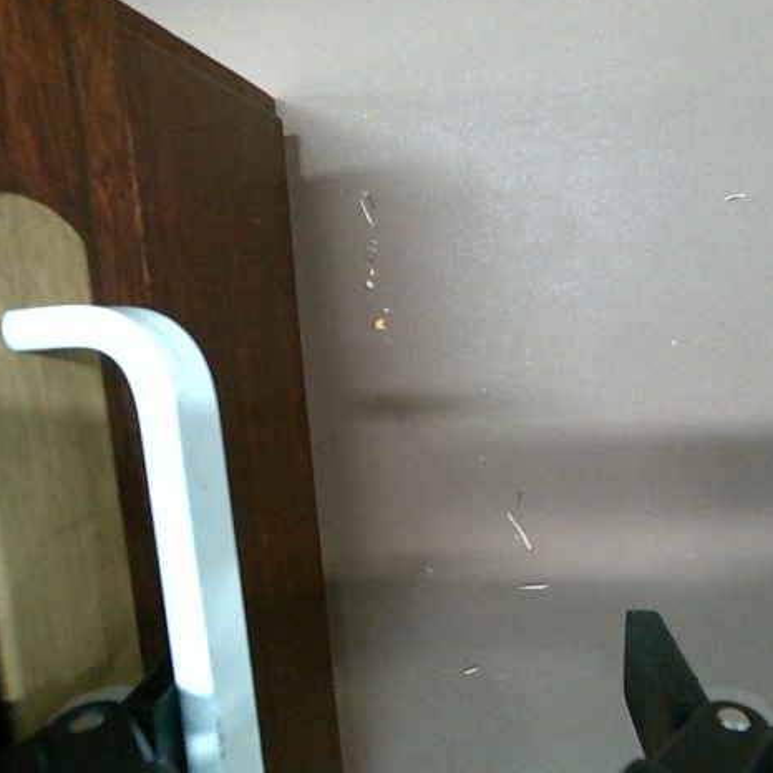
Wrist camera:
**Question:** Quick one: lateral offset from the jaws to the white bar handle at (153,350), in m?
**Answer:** Left by 0.045 m

